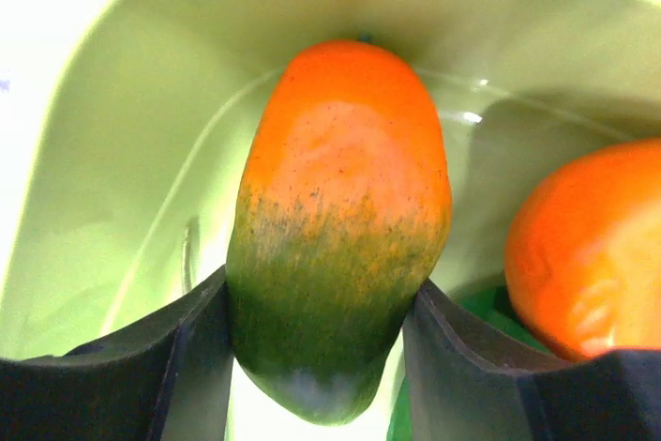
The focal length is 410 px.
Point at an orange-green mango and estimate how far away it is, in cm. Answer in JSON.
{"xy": [342, 188], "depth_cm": 9.7}
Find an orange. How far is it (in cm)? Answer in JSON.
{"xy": [620, 244], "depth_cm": 10.2}
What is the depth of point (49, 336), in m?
0.116
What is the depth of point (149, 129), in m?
0.104
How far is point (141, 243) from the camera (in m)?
0.134
